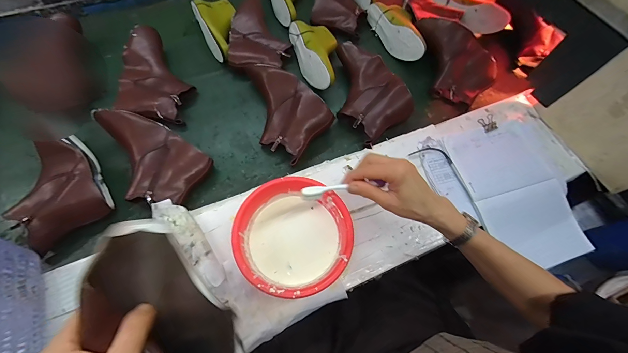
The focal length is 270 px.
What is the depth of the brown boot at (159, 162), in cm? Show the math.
Edges: (92, 111), (197, 184)
Actual size ~ 26.3 cm
Apparent size = sqrt((197 - 92)**2 + (184 - 111)**2) = 128 px
Distance from the camera = focal length * actual size / apparent size = 270 * 26.3 / 128 = 55.5 cm
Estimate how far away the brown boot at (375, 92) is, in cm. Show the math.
Edges: (338, 45), (407, 119)
Actual size ~ 24.5 cm
Apparent size = sqrt((407 - 338)**2 + (119 - 45)**2) = 101 px
Distance from the camera = focal length * actual size / apparent size = 270 * 24.5 / 101 = 65.5 cm
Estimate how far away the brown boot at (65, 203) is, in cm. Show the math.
Edges: (3, 217), (96, 157)
Actual size ~ 21.5 cm
Apparent size = sqrt((96 - 3)**2 + (217 - 157)**2) = 111 px
Distance from the camera = focal length * actual size / apparent size = 270 * 21.5 / 111 = 52.3 cm
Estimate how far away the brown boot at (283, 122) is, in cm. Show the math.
Edges: (243, 67), (317, 135)
Actual size ~ 23.3 cm
Apparent size = sqrt((317 - 243)**2 + (135 - 67)**2) = 100 px
Distance from the camera = focal length * actual size / apparent size = 270 * 23.3 / 100 = 62.9 cm
